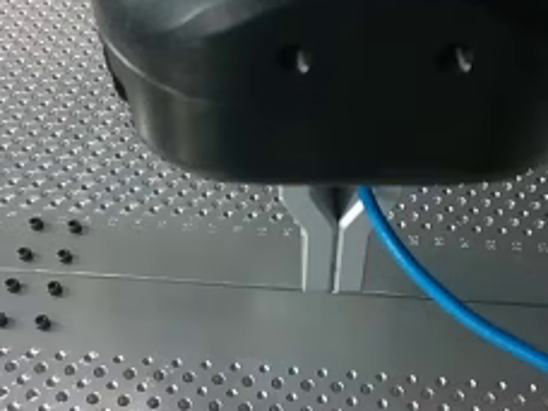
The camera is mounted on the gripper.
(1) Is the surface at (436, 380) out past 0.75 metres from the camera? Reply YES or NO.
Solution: NO
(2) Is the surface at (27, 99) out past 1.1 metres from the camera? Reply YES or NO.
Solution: NO
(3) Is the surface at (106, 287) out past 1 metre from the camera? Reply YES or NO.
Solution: NO
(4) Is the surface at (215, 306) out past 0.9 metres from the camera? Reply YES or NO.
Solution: NO
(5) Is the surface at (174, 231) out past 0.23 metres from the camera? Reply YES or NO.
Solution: YES
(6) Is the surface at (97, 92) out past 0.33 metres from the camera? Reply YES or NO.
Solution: YES
